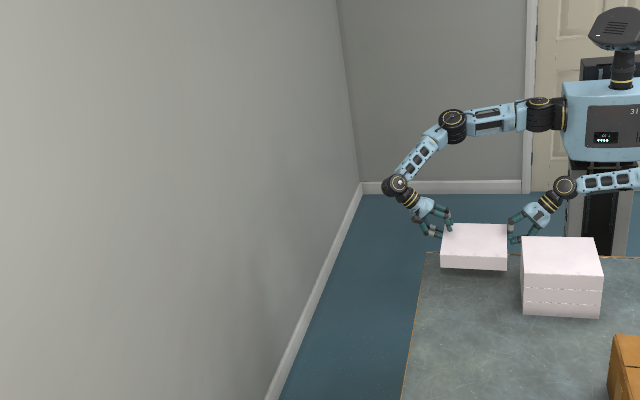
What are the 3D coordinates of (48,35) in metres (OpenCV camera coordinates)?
(-0.589, -0.357, 1.163)

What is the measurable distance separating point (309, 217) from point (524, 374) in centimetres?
161.4

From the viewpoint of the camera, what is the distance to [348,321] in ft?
9.006

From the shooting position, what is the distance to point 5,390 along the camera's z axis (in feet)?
3.481

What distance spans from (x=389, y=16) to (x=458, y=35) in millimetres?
429

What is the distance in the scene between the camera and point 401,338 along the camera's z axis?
258.2 cm

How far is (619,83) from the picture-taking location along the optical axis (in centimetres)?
163.6

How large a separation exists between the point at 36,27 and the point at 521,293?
1437 millimetres

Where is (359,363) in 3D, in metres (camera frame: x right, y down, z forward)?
(0.183, 0.758, 2.484)

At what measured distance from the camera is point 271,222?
2336 millimetres

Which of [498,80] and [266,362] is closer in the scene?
[266,362]

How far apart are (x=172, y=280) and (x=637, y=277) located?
139.0cm

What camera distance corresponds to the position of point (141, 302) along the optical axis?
1.472m

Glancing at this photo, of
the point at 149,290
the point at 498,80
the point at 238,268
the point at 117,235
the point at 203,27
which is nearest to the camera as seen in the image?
the point at 117,235

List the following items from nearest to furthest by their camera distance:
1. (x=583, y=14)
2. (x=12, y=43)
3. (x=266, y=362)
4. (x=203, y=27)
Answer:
1. (x=12, y=43)
2. (x=203, y=27)
3. (x=266, y=362)
4. (x=583, y=14)

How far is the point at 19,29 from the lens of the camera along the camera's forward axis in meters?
1.092

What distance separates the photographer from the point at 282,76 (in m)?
2.458

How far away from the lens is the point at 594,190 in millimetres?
1557

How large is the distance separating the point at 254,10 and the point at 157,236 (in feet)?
3.586

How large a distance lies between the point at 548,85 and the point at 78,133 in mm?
2800

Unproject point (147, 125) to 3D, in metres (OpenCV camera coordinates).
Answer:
(-0.482, -0.208, 1.497)

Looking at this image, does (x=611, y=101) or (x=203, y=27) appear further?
(x=203, y=27)
